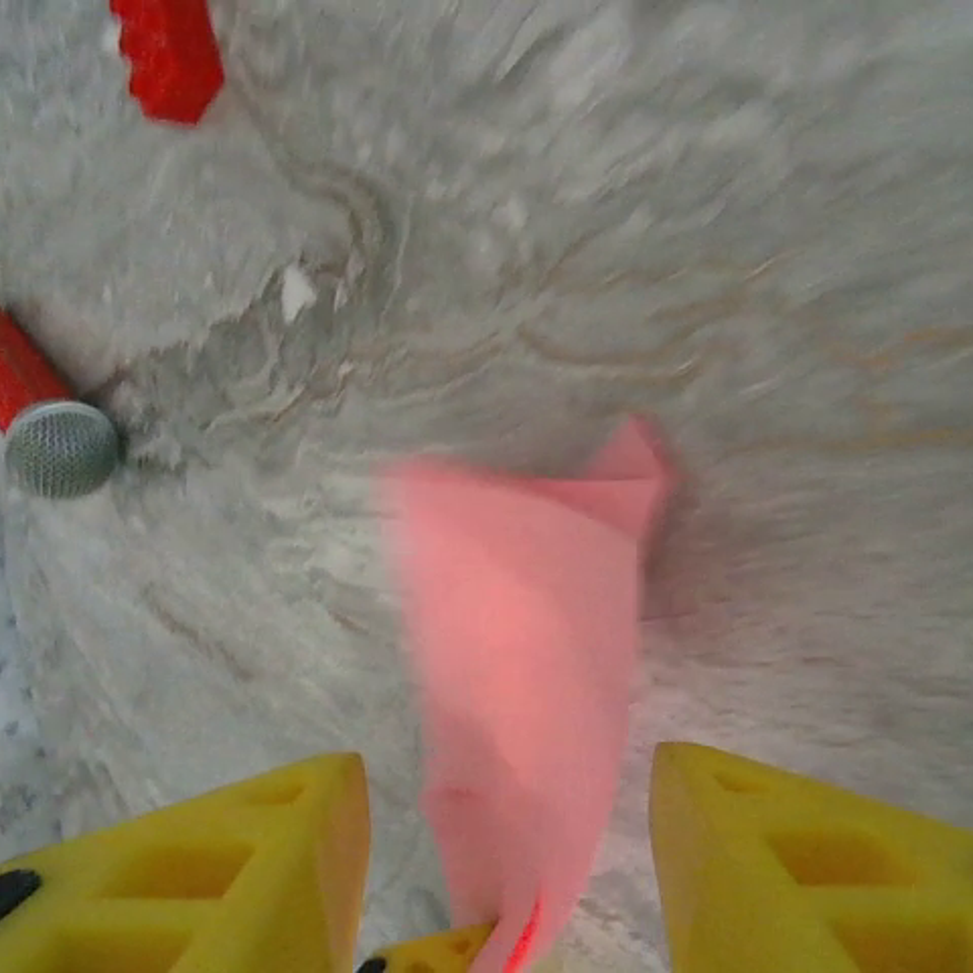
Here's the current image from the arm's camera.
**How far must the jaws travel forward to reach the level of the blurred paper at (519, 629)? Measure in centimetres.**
about 11cm

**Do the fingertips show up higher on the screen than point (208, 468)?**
no

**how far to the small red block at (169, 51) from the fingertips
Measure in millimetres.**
about 283mm

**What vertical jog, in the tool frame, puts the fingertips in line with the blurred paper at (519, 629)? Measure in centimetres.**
down 5cm

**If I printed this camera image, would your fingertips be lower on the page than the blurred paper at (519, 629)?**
yes

